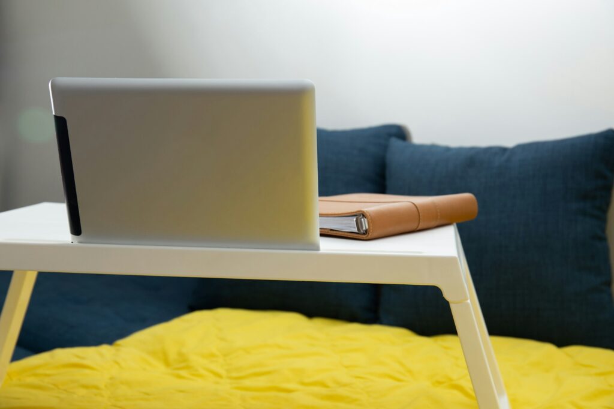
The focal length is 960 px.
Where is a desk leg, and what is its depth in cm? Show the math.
Position in the image: (478, 348)
Opposite edges: (461, 248), (493, 406)
Span in the image = √((493 − 461)² + (406 − 248)²) = 161 px
Physical span ≈ 14.5 cm
Depth = focal length × physical span / span in the image = 960 × 14.5 / 161 = 86.5 cm
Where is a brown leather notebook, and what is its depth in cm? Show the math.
Position in the image: (391, 213)
Opposite edges: (321, 217), (476, 208)
Span in the image = √((476 − 321)² + (217 − 208)²) = 155 px
Physical span ≈ 16.0 cm
Depth = focal length × physical span / span in the image = 960 × 16.0 / 155 = 99.1 cm
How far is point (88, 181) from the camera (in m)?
0.87
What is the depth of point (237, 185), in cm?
85.1
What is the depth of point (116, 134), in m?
0.86
